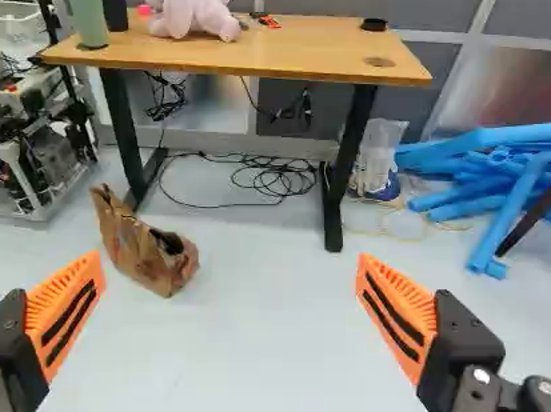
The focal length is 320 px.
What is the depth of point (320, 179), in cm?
158.6
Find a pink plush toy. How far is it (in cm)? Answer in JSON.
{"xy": [188, 4], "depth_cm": 92.4}
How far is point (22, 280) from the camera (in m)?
1.14
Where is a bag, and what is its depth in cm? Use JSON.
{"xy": [144, 244], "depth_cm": 98.9}
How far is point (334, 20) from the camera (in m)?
1.20
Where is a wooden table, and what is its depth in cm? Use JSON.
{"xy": [304, 50], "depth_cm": 93.5}
